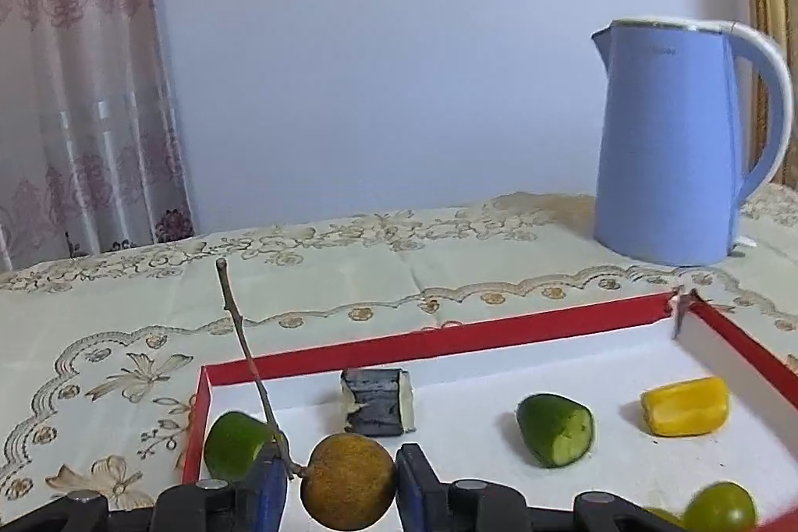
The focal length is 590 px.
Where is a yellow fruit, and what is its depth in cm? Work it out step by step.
Pixel: (347, 479)
Edges: (331, 528), (367, 437)
Span in the image = √((367 - 331)² + (528 - 437)²) = 98 px
True span ≈ 2.4 cm
Distance = focal length × true span / span in the image = 590 × 2.4 / 98 = 14.4 cm
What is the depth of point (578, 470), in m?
0.263
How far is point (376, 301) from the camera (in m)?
0.464
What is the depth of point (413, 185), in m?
1.230
